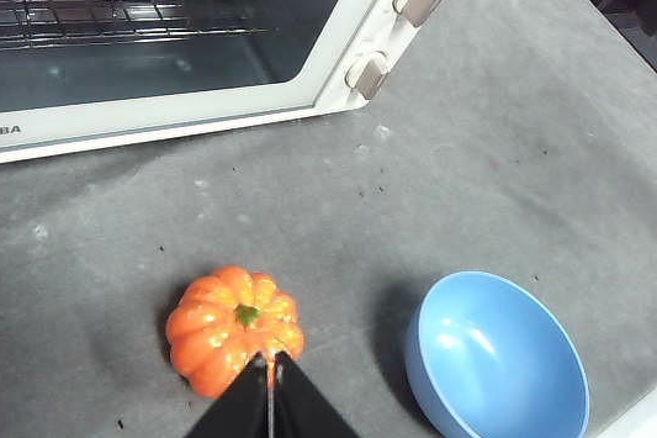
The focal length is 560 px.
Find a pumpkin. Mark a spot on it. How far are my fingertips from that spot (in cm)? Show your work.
Where the fingertips would meet: pixel (276, 369), depth ≈ 12.3 cm
Pumpkin: pixel (227, 327), depth ≈ 33.3 cm
Forward = object depth - fingertip depth = 33.3 - 12.3 = 21.0 cm
Right of the fingertips ≈ -2.8 cm
Down from the fingertips ≈ 2.5 cm
Straight-line distance = √(forward² + right² + down²) = √(21.0² + (-2.8)² + 2.5²) = 21.3 cm
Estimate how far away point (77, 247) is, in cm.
37.3
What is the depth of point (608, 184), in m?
0.647
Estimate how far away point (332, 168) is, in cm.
49.9
